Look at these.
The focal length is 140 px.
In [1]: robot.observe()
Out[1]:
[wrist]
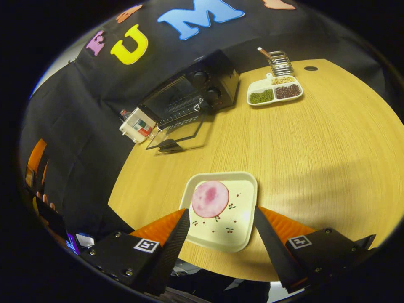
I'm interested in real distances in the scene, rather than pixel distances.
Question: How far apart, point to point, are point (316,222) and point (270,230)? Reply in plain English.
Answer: The distance separating point (316,222) and point (270,230) is roughly 3.9 in.

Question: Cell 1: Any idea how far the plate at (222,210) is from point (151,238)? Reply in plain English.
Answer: Taking depth into account, the plate at (222,210) and point (151,238) are 5.7 in apart.

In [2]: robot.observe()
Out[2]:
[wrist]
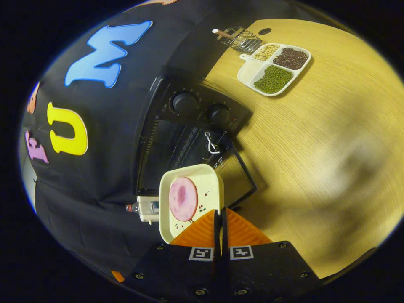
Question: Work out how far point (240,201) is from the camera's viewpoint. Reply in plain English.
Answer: In this image, the depth of point (240,201) is roughly 8.0 in.

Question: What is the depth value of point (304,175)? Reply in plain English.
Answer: Judging by eye, point (304,175) is 6.0 in from the camera.

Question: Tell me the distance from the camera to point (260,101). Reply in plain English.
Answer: From where the picture was taken, point (260,101) is about 9.3 in away.

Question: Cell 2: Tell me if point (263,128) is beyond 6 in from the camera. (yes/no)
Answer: Yes.

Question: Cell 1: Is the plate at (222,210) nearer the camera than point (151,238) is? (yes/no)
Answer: No.

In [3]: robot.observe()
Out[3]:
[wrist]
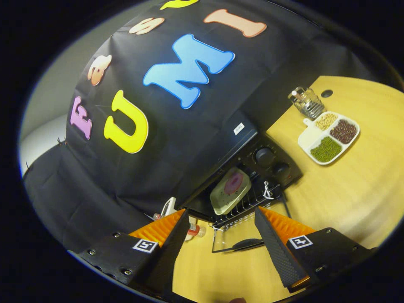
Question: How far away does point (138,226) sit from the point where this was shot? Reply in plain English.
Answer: From the viewpoint of this photo, point (138,226) is 33.4 in away.

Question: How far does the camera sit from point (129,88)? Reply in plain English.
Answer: Point (129,88) is at a depth of 24.3 in.

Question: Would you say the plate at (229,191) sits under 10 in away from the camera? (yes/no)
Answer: No.

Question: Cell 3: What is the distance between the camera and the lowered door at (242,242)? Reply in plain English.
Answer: The distance from the camera to the lowered door at (242,242) is 9.8 in.

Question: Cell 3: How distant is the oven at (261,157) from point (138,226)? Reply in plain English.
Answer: The distance of point (138,226) from the oven at (261,157) is about 43.9 in.

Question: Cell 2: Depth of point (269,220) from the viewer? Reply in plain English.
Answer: The estimated depth of point (269,220) from the camera is 7.3 in.

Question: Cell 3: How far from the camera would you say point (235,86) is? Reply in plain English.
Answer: Relative to the camera, point (235,86) sits at a depth of 21.2 in.

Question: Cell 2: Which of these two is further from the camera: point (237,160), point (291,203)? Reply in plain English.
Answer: Of the two, point (237,160) and point (291,203), the farther is point (237,160).

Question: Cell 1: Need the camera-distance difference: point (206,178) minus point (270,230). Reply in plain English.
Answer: Behind point (270,230), at a greater camera distance, sits point (206,178), by 6.9 in.

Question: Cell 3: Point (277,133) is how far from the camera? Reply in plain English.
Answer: The z-distance from the camera to point (277,133) is 19.6 in.

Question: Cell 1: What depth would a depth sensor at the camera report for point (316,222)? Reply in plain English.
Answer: In camera coordinates, point (316,222) has a depth of 4.1 in.

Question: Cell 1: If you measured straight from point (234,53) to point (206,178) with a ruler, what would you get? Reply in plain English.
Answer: The real-world distance between point (234,53) and point (206,178) is approximately 26.0 in.

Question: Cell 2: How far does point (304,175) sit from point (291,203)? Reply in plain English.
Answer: The direct distance between point (291,203) and point (304,175) works out to 2.1 in.

